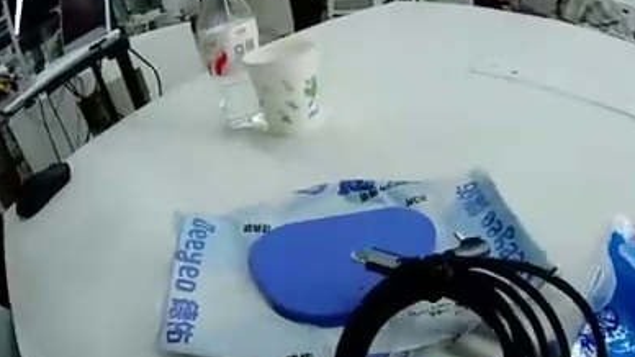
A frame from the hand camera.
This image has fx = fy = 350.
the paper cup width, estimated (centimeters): 5.8
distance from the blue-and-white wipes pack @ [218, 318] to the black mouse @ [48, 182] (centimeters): 37.2
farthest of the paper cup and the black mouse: black mouse
